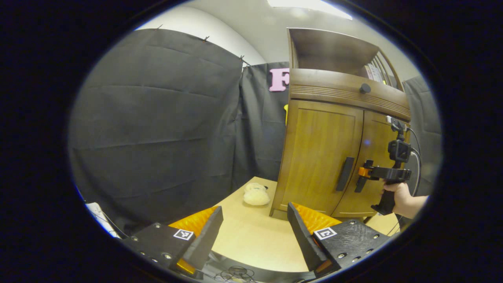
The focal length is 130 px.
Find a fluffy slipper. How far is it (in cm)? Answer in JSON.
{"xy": [256, 195], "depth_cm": 62.1}
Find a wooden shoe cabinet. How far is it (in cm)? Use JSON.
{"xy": [338, 145], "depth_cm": 35.6}
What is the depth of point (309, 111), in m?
0.39
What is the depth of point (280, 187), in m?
0.47
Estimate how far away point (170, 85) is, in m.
0.65
